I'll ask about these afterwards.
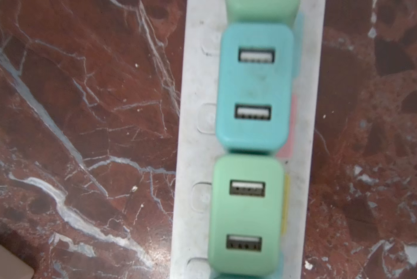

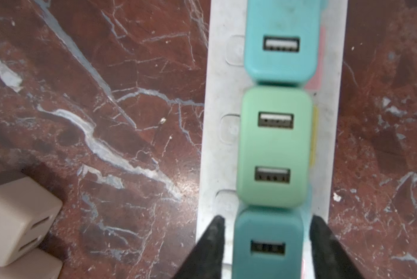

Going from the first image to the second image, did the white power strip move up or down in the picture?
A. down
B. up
B. up
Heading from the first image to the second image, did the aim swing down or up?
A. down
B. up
A. down
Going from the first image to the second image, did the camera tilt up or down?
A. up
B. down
B. down
